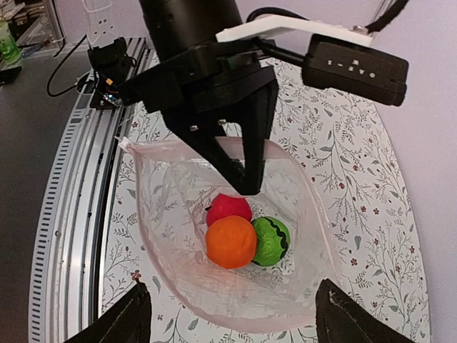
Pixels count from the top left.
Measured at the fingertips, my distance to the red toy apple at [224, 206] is 0.282 metres.
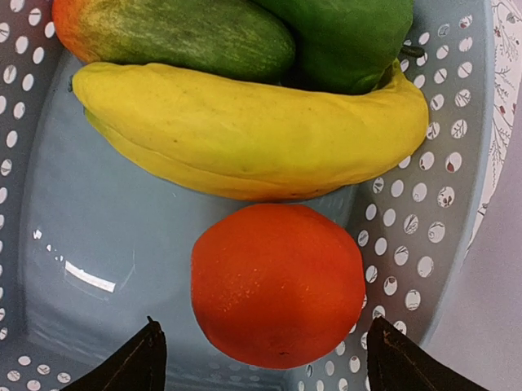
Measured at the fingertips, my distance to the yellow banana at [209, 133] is 0.073 metres.
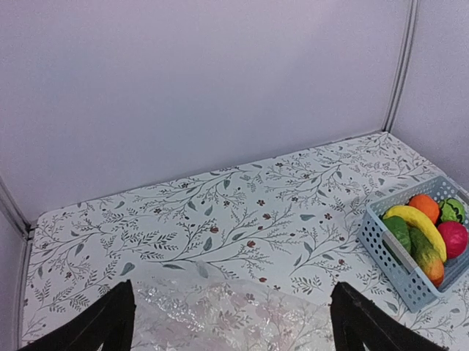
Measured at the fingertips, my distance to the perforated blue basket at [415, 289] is 0.359 metres.
